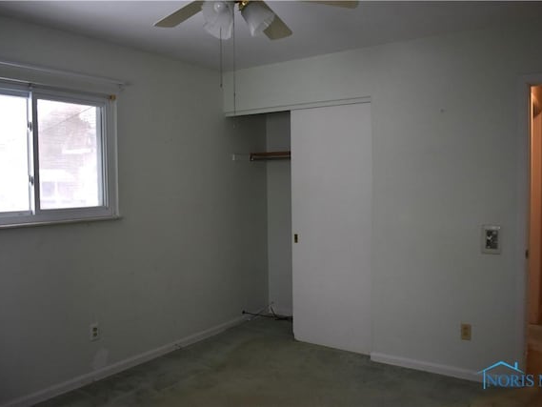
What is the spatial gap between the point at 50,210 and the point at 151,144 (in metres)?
0.97

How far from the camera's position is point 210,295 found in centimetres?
421

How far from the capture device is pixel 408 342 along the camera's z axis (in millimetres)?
3408

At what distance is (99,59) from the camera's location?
3294mm

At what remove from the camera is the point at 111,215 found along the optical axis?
11.1 ft

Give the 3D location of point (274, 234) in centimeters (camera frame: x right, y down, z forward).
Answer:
(4, 32, 486)

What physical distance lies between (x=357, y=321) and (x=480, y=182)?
146 cm

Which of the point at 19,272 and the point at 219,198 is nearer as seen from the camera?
the point at 19,272

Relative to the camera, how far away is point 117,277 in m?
3.43

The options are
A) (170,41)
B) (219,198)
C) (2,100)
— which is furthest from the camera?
(219,198)

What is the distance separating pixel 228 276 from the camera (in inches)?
173

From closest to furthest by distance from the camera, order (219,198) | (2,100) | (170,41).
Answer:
(2,100)
(170,41)
(219,198)

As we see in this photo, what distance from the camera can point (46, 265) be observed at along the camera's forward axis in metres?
2.99

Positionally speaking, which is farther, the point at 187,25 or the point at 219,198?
the point at 219,198

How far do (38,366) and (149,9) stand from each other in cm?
232

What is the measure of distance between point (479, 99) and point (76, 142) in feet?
9.14

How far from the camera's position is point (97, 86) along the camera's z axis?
10.7 feet

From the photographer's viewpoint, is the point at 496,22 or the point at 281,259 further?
the point at 281,259

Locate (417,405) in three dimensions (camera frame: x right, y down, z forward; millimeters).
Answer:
(909, 1251, 2814)

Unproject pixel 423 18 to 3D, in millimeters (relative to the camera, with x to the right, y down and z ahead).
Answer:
(960, -1163, 2860)

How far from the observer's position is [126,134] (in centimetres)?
349

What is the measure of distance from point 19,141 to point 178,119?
4.31 feet

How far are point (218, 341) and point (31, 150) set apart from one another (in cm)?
218
